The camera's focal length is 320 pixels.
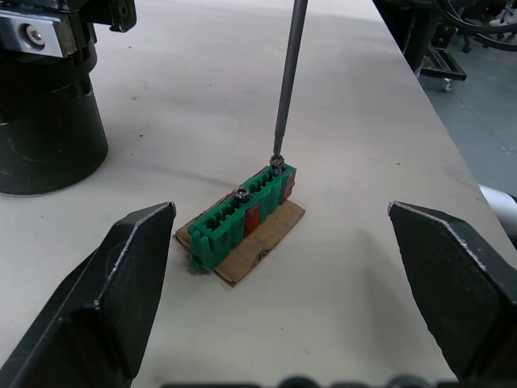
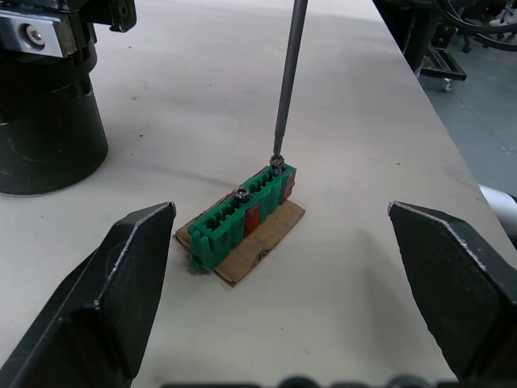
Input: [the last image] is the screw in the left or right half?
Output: left
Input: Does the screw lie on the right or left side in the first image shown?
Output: left
